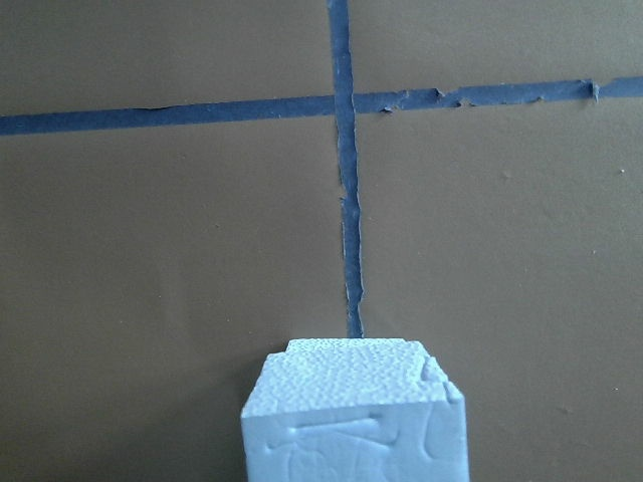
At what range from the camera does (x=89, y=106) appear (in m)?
0.24

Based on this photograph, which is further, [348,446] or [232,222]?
[232,222]

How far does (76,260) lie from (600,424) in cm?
28.8

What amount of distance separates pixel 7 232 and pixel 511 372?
0.896 ft

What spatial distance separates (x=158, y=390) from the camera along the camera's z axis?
246 millimetres

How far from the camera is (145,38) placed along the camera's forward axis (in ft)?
0.78

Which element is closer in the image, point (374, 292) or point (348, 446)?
point (348, 446)

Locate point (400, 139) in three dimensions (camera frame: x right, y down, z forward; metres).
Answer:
(0.040, -0.054, 0.239)

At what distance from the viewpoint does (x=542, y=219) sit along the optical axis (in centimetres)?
24.0

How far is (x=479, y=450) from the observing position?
0.808ft

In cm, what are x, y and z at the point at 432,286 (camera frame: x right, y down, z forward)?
(5.7, 2.2, 24.2)

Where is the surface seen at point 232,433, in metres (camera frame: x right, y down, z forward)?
(-0.047, 0.100, 0.247)

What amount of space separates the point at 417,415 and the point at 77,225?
0.19 meters

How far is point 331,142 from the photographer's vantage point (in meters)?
0.24

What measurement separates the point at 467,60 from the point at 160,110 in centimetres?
15.9

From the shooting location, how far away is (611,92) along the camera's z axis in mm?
237

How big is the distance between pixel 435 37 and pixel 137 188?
0.17 metres

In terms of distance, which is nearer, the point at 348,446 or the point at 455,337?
the point at 348,446

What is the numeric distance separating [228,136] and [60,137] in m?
0.09

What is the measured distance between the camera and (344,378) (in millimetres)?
176

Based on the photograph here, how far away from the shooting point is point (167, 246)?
0.24 m
